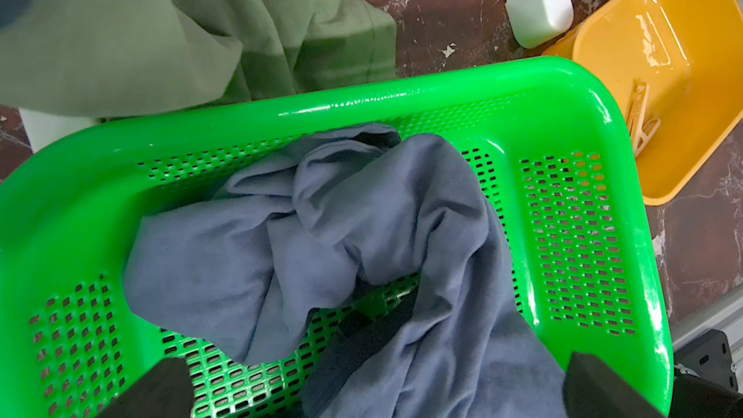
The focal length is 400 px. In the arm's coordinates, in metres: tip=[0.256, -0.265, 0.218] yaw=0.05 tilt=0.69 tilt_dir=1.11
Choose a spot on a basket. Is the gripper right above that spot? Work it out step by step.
Basket: at (55, 347)
Going straight down, the gripper lands at: (285, 280)
Gap right in the picture ≈ -0.100 m
Gap up in the picture ≈ -0.021 m
Picture right, in the arm's axes = (cos(yaw), sin(yaw)) = (cos(0.05), sin(0.05)) = (0.999, 0.050)
Picture up, in the arm's axes = (-sin(yaw), cos(yaw)) = (-0.050, 0.999)
Move = gap right * picture right + gap up * picture up = -0.100 * (0.999, 0.050) + (-0.021) * (-0.050, 0.999) = (-0.099, -0.026) m
Target = tip + move = (0.256, -0.265) + (-0.099, -0.026) = (0.157, -0.291) m
Distance to move = sqrt((-0.099)^2 + (-0.026)^2) = 0.102 m
Lined up (within 0.02 m)? 0.102 >= 0.02, so no
